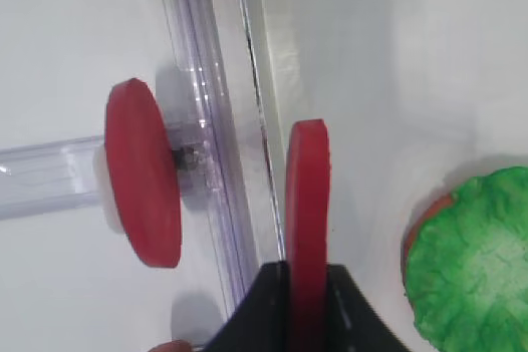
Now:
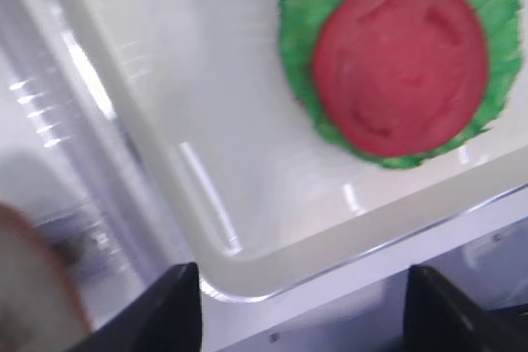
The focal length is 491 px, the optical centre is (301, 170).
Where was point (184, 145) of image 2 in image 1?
hidden
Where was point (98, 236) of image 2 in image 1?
out of view
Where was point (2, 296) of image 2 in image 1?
out of view
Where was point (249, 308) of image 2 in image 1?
out of view
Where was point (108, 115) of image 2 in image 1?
hidden
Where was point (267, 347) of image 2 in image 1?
out of view
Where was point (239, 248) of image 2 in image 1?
out of view
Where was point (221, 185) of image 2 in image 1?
hidden
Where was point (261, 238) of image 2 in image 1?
out of view
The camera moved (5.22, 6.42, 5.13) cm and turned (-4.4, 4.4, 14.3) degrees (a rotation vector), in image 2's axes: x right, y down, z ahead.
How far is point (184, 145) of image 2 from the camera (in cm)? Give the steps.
Same point in image 1: hidden, so can't triangulate
Depth: about 23.1 cm
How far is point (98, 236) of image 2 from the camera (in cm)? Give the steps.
Same point in image 1: out of view, so can't triangulate
Depth: about 23.8 cm
